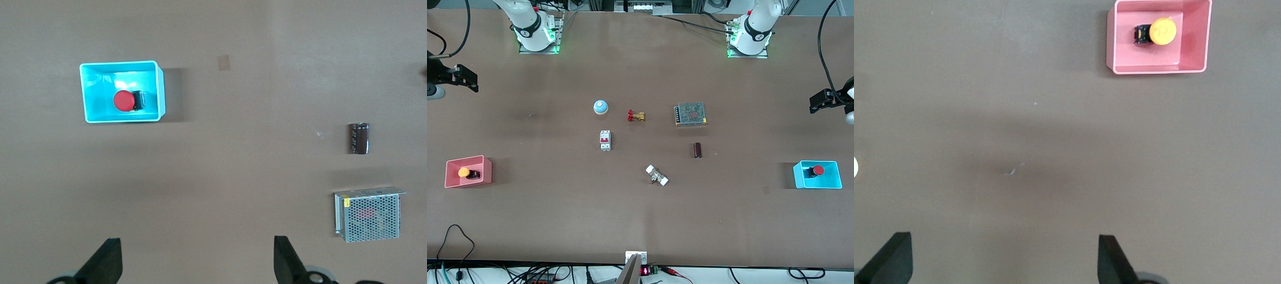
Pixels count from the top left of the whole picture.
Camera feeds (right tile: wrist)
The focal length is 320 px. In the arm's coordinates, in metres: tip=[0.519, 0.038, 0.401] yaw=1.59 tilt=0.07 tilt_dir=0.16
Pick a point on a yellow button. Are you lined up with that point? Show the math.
Yellow button: at (1164, 30)
Spot straight below the gripper: (1018, 118)
Error right in the picture: about 0.213 m
Error up in the picture: about 0.140 m
Picture right, in the arm's axes = (cos(yaw), sin(yaw)) = (cos(1.59), sin(1.59)) = (-0.019, 1.000)
Picture up, in the arm's axes = (-sin(yaw), cos(yaw)) = (-1.000, -0.019)
Move = error right * picture right + error up * picture up = 0.213 * (-0.019, 1.000) + 0.140 * (-1.000, -0.019) = (-0.144, 0.210) m
Goal = tip + move = (0.519, 0.038) + (-0.144, 0.210) = (0.375, 0.248) m
Distance to move = sqrt((-0.144)^2 + 0.210^2) = 0.255 m
Lined up (within 0.02 m)? 0.255 >= 0.02, so no
